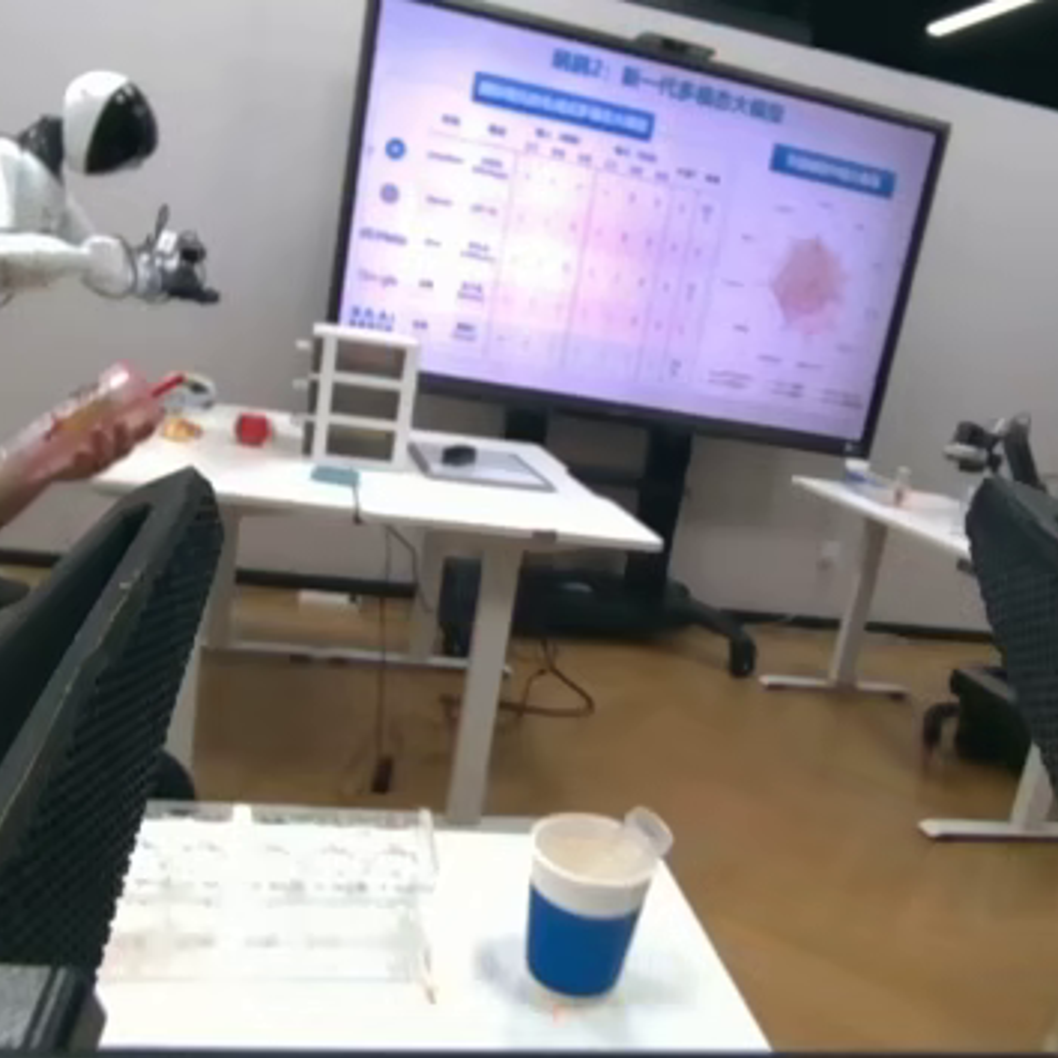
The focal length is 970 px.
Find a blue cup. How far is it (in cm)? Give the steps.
Location: (599, 856)
Endpoints: (591, 997), (601, 818)
Span in pixels = sqrt((601 - 591)**2 + (997 - 818)**2) = 179 px
Real span ~ 10.4 cm
Distance from the camera = focal length * real span / span in pixels = 970 * 10.4 / 179 = 56.4 cm
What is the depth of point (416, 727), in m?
2.544
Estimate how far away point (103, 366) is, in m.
3.159
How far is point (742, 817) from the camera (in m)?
2.326
